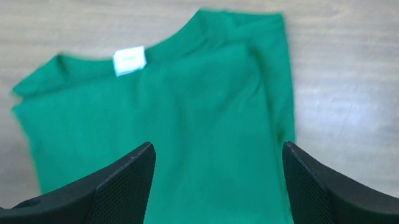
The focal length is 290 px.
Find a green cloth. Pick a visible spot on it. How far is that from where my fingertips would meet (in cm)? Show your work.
Where the fingertips would meet: pixel (216, 148), depth ≈ 14.9 cm
Green cloth: pixel (160, 108), depth ≈ 26.7 cm
Ahead = object depth - fingertip depth = 26.7 - 14.9 = 11.8 cm
Right of the fingertips ≈ -5.7 cm
Down from the fingertips ≈ -2.1 cm
Total distance = √(ahead² + right² + down²) = √(11.8² + (-5.7)² + (-2.1)²) = 13.3 cm
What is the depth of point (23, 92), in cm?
30.3
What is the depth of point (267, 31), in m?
0.27
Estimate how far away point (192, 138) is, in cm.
26.7
